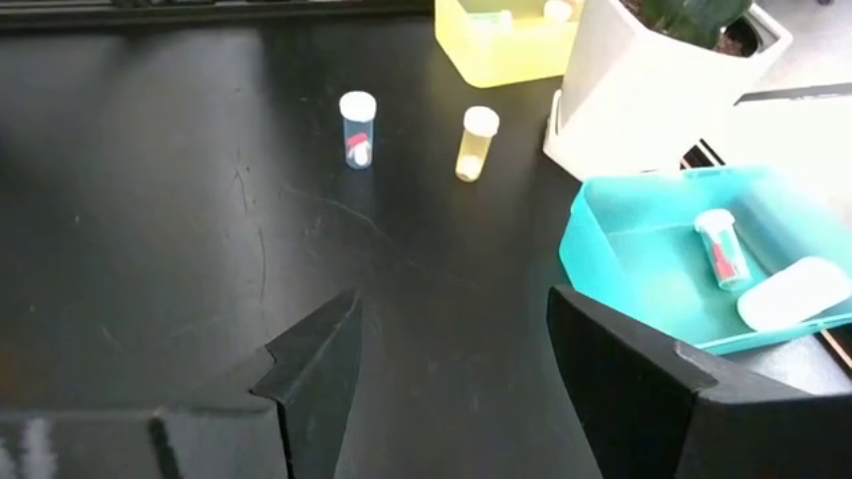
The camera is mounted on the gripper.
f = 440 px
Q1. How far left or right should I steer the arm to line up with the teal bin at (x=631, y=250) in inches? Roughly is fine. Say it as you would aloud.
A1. six inches to the right

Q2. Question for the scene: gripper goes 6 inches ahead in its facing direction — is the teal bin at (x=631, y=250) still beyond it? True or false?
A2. true

